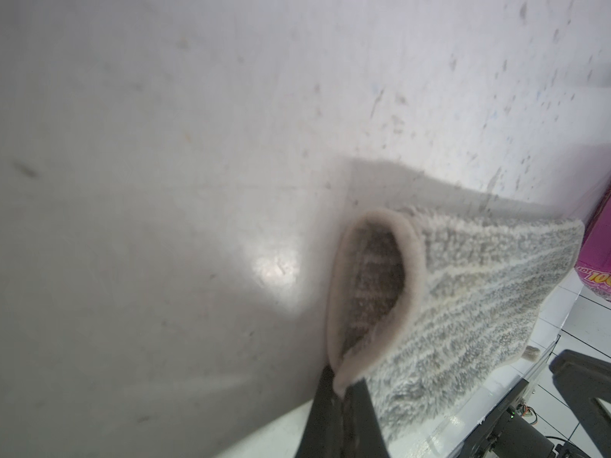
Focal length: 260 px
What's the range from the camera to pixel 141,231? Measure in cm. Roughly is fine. 5cm
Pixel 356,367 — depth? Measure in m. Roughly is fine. 0.08m
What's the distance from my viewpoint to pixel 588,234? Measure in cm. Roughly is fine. 25cm
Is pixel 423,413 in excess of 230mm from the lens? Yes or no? no
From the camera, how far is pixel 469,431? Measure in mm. 319mm
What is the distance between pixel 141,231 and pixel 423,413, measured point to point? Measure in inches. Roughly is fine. 6in
